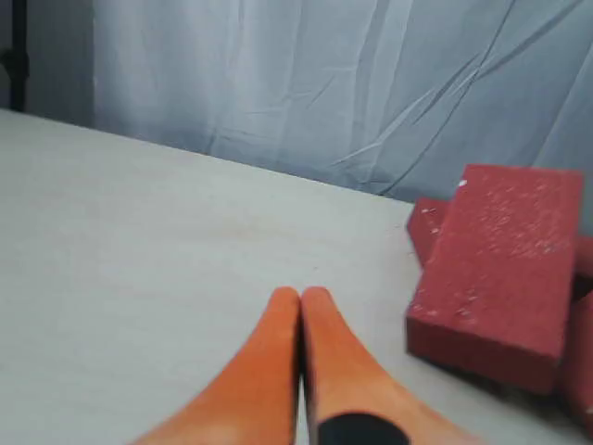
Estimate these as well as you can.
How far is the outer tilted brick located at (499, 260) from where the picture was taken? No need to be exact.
Around 41 centimetres.
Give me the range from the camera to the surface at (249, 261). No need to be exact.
I'd say 48 centimetres.
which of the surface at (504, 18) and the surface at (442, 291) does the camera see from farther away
The more distant is the surface at (504, 18).
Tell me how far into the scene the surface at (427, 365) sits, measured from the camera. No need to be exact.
It's 41 centimetres away.
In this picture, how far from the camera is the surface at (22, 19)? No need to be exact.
The camera is 66 centimetres from the surface at (22, 19).
